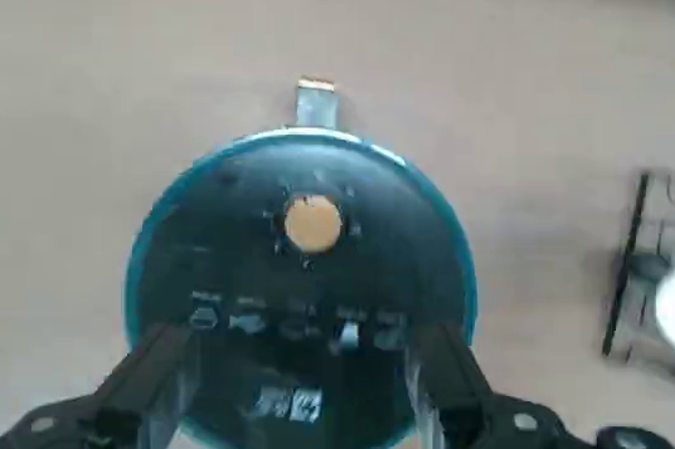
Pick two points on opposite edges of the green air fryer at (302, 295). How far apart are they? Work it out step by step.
Real span: about 19.4 cm
Edges: (193, 405), (423, 174)
Apparent span = sqrt((423 - 193)^2 + (405 - 174)^2) = 326 px
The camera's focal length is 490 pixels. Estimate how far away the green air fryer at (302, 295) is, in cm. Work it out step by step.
Distance from the camera = focal length * real span / apparent span = 490 * 19.4 / 326 = 29.2 cm
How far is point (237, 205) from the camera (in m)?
0.283
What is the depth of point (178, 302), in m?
0.284
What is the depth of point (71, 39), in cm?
52.2
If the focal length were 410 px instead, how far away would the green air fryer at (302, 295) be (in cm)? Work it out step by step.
Distance from the camera = focal length * real span / apparent span = 410 * 19.4 / 326 = 24.4 cm
